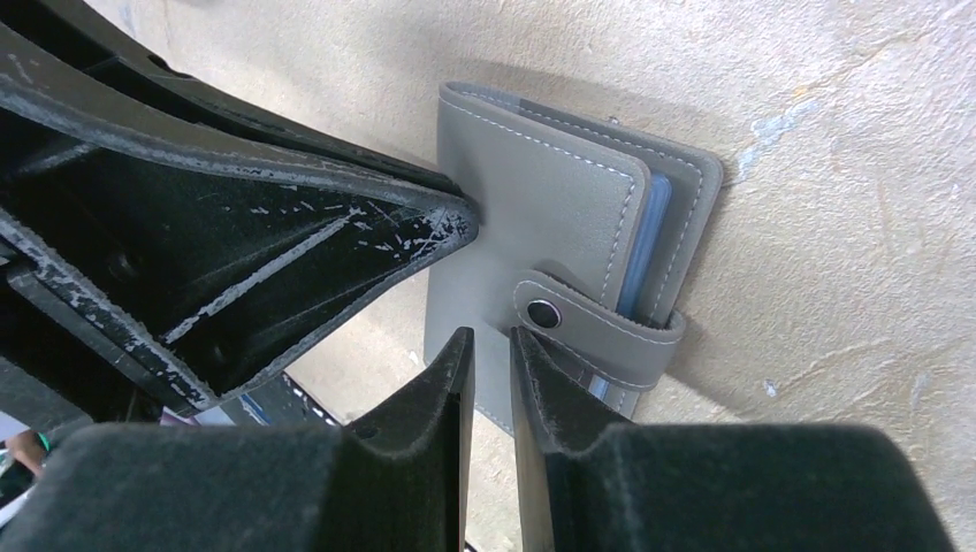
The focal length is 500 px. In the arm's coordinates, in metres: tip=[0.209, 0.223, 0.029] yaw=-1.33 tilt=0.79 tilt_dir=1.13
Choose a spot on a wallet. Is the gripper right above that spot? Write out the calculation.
Wallet: pixel (561, 175)
Where the gripper would land: (502, 328)
Error right in the image ~ 0.021 m
Error up in the image ~ 0.051 m
Image right, in the arm's axes = (cos(yaw), sin(yaw)) = (cos(-1.33), sin(-1.33)) = (0.238, -0.971)
Image up, in the arm's axes = (-sin(yaw), cos(yaw)) = (0.971, 0.238)
Move = error right * image right + error up * image up = 0.021 * (0.238, -0.971) + 0.051 * (0.971, 0.238) = (0.055, -0.008) m
Goal = tip + move = (0.209, 0.223) + (0.055, -0.008) = (0.264, 0.215) m
Length of the move = sqrt(0.055**2 + (-0.008)**2) = 0.056 m
Lined up (within 0.02 m)? 0.056 >= 0.02, so no
